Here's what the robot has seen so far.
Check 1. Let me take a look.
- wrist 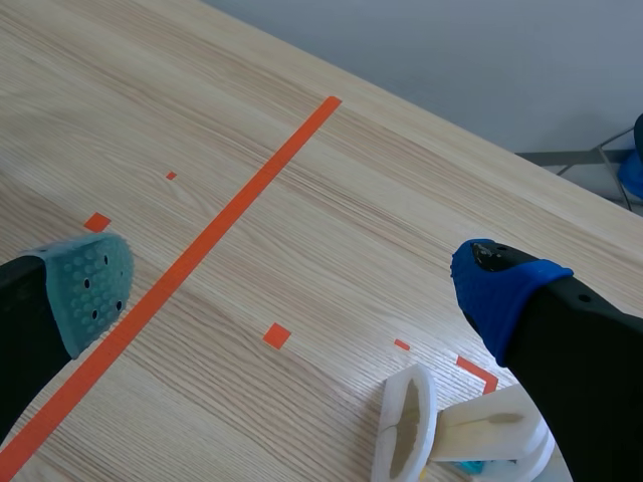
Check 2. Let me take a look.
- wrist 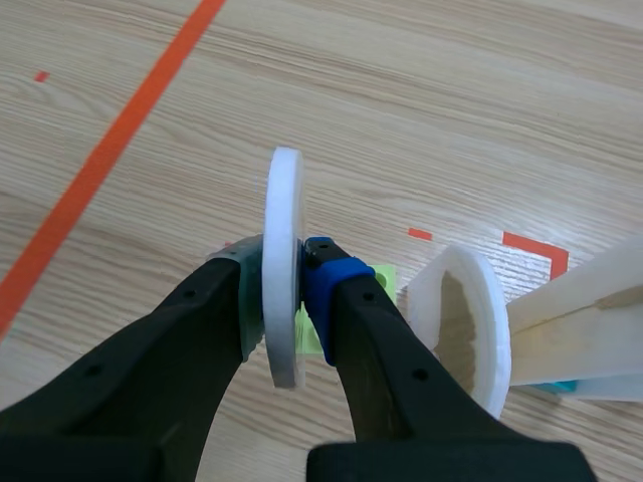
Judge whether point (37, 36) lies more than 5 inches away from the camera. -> yes
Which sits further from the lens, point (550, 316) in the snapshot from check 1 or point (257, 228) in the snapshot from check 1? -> point (257, 228) in the snapshot from check 1
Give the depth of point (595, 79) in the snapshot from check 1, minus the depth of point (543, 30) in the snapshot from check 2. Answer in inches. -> 34.9 inches
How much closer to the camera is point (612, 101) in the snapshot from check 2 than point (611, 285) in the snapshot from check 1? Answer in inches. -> 5.7 inches
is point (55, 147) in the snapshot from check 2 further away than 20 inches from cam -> no
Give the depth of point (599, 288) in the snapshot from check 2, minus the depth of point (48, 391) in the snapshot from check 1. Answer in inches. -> -6.4 inches
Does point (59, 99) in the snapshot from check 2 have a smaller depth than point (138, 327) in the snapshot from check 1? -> yes
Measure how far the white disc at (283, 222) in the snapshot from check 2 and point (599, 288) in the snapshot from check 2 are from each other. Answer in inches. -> 5.2 inches
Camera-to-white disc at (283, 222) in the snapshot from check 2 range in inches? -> 3.6 inches
